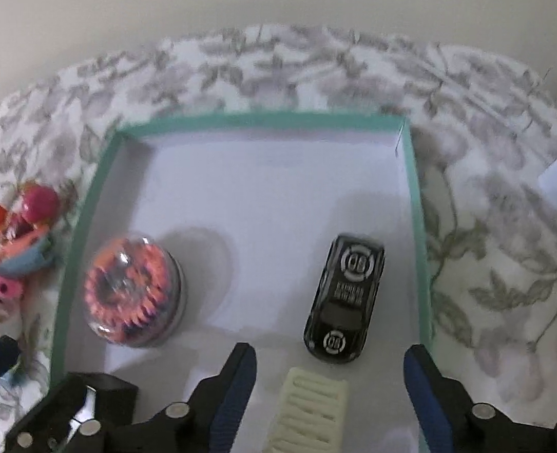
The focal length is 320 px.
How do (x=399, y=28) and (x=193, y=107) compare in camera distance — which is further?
(x=399, y=28)

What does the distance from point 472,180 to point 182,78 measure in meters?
0.297

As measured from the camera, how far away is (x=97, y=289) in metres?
0.174

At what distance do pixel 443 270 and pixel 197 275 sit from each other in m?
0.162

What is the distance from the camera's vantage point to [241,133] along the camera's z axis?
23.8cm

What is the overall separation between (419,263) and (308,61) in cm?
23.4

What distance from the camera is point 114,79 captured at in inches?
12.93

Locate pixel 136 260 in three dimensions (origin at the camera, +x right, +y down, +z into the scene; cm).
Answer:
(-9.0, 1.8, 18.4)

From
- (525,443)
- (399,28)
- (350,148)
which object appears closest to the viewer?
(525,443)

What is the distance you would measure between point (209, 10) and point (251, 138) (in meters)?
0.244

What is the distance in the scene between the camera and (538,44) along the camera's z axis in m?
0.265

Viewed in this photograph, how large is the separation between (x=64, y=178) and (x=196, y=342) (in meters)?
0.223

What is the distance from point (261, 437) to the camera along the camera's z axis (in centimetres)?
15.2

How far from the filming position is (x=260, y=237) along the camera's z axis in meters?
0.208

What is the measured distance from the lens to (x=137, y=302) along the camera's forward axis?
174 mm

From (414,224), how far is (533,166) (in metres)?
0.164

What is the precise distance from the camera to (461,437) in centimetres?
5.4

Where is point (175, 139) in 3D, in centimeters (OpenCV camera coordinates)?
(-8.6, -7.3, 24.7)

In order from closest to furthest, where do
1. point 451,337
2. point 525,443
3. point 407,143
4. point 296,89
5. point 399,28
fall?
point 525,443
point 451,337
point 407,143
point 296,89
point 399,28

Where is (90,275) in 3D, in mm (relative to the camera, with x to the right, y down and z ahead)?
(-123, 27, 177)

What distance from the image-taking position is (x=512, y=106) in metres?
0.253

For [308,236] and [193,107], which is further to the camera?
[193,107]

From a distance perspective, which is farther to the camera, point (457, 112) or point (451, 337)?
point (457, 112)
